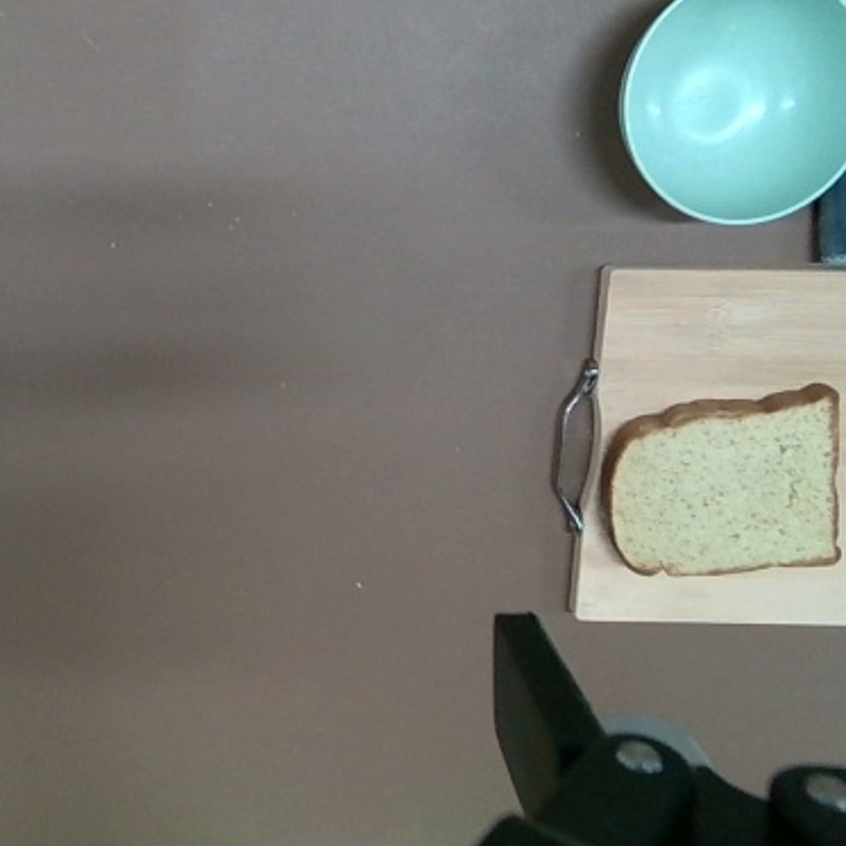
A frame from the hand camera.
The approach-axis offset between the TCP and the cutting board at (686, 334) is 37.1 cm.
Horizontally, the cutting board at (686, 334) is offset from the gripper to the right.
